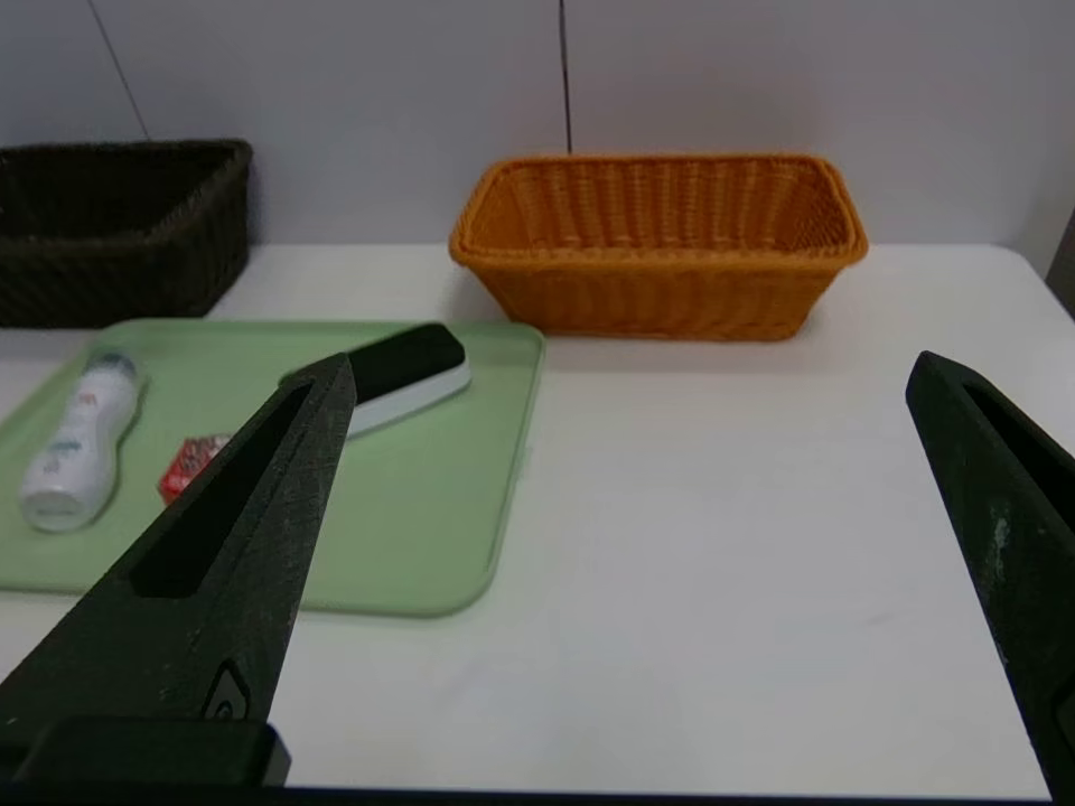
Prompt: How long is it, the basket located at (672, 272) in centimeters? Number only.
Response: 28.1

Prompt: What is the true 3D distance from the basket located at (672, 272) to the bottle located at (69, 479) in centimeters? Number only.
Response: 38.9

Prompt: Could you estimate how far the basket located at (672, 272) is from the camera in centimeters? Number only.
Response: 48.5

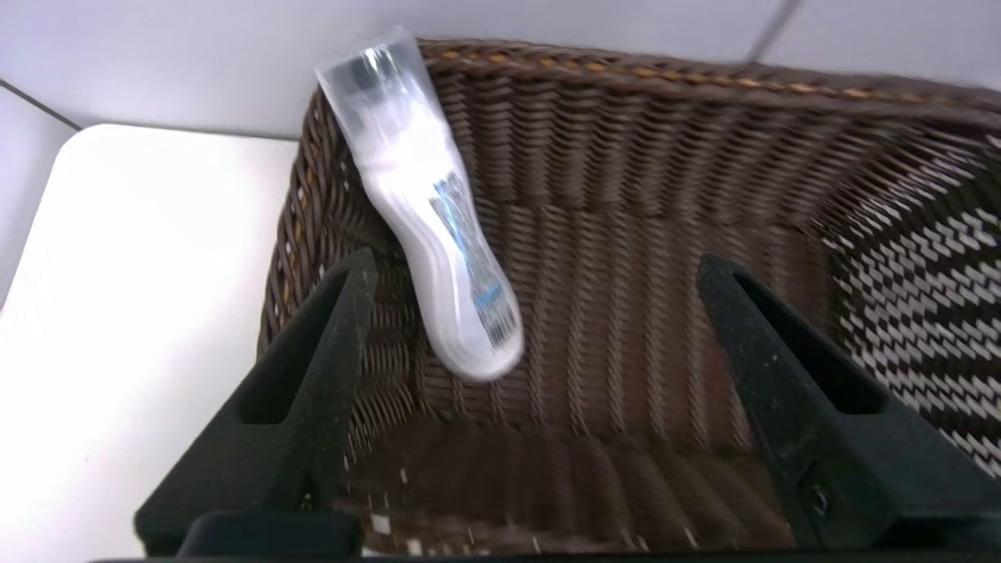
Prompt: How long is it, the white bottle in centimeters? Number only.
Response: 15.2

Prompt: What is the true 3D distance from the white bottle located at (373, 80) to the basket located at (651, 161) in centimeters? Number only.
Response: 14.1

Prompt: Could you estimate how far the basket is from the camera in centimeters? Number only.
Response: 25.3

